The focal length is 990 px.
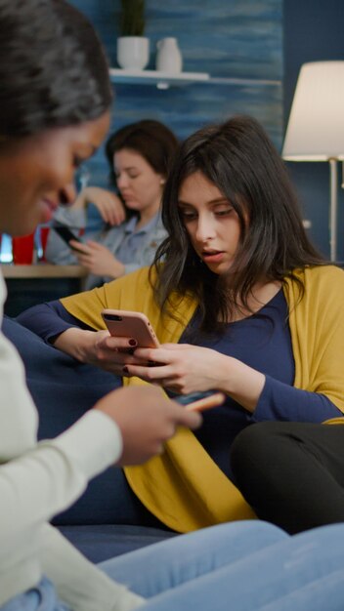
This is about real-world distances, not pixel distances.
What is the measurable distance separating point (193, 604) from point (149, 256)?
3032 mm

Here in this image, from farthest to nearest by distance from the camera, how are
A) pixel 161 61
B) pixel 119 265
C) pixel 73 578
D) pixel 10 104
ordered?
pixel 161 61 > pixel 119 265 > pixel 73 578 > pixel 10 104

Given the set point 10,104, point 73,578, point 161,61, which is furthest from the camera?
point 161,61

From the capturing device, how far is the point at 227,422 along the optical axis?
182cm

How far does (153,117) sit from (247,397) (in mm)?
3149

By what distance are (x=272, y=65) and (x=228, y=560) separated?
4.12m

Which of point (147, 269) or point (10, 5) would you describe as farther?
point (147, 269)

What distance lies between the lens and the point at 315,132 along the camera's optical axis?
4188 mm

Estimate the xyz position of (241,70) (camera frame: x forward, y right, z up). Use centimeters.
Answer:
(481, 34, 114)

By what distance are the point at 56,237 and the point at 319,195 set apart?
4.82 feet

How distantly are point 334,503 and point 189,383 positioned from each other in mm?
324

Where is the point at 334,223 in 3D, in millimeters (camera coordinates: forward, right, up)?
(4312, 708, 359)

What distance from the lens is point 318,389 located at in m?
1.78

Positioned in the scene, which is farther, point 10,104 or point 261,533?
point 261,533

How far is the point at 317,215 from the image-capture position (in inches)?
197

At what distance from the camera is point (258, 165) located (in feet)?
6.30

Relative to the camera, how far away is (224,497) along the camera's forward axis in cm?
172

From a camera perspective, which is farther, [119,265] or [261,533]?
[119,265]

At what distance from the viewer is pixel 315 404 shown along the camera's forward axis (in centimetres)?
171

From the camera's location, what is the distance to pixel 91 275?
158 inches

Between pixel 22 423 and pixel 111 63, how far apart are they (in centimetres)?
404

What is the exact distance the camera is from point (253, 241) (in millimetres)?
1896

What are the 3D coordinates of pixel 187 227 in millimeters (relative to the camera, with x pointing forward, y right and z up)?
(1972, 30, 154)
